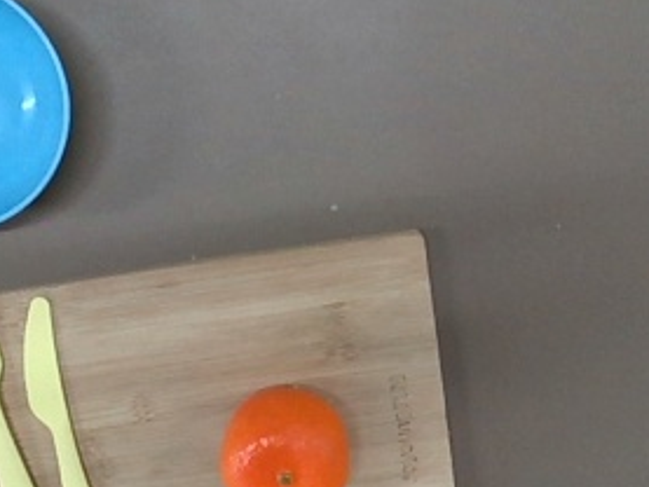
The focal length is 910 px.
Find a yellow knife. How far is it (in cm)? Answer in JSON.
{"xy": [43, 375], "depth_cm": 53.8}
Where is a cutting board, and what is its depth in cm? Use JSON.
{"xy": [162, 347], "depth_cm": 53.9}
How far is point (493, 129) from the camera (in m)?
0.529
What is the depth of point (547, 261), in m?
0.544
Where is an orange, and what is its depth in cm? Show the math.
Pixel: (282, 462)
Endpoints: (221, 454), (347, 454)
Size in the image = 347 - 221 = 126 px
Actual size ≈ 7.0 cm
Distance from the camera = focal length · actual size / size in the image = 910 · 7.0 / 126 = 50.6 cm
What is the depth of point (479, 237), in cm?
54.1
